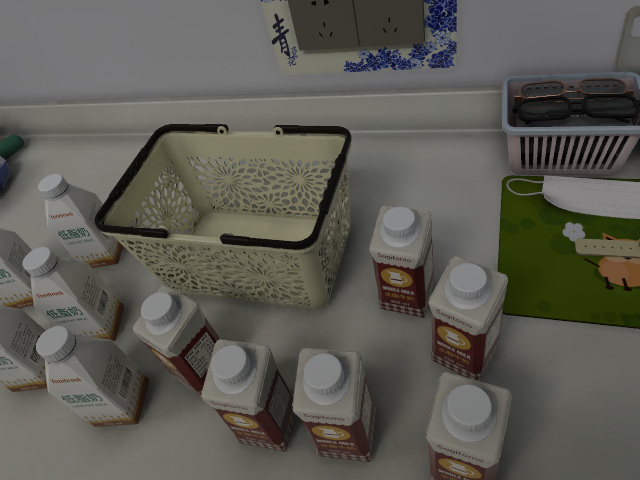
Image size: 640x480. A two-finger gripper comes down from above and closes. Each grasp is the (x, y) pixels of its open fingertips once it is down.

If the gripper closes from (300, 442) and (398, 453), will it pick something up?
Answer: No

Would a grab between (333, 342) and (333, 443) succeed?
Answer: Yes

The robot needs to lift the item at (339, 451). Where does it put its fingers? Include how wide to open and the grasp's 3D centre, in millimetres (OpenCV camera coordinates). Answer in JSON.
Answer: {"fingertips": [[285, 385], [375, 391]], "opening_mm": 76, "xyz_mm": [8, 123, 433]}

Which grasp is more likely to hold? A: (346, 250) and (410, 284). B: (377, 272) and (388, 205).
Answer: B

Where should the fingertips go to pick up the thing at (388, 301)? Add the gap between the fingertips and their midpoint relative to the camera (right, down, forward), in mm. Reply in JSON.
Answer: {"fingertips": [[364, 233], [439, 245]], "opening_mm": 76, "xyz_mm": [81, 0, 523]}

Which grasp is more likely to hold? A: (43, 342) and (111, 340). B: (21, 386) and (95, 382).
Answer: A

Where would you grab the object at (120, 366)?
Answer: [[47, 391], [76, 329]]

